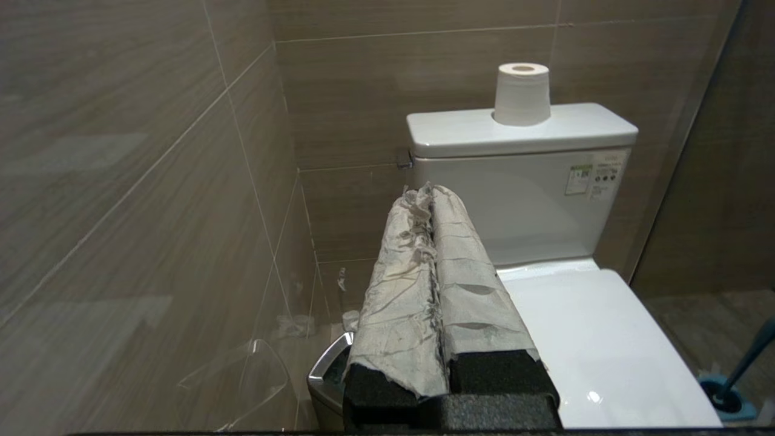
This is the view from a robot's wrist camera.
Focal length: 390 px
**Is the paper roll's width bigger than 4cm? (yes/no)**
Yes.

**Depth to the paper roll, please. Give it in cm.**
80.8cm.

